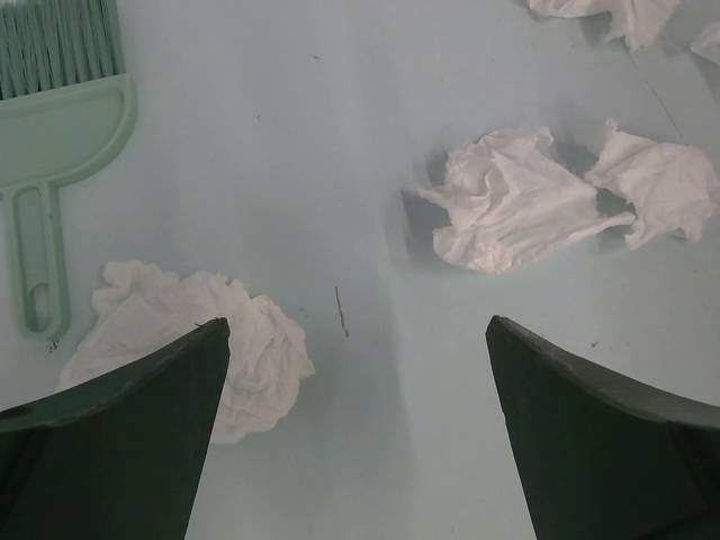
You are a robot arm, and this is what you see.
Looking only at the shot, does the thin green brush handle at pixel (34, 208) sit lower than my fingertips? No.
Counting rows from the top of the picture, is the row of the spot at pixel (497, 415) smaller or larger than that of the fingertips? The row number is larger for the spot at pixel (497, 415).
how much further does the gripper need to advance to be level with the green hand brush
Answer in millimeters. The green hand brush: 138 mm.
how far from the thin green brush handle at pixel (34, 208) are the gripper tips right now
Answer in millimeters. The fingertips are 188 mm from the thin green brush handle at pixel (34, 208).
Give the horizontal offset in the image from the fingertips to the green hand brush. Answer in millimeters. Roughly 154 mm to the left for the green hand brush.
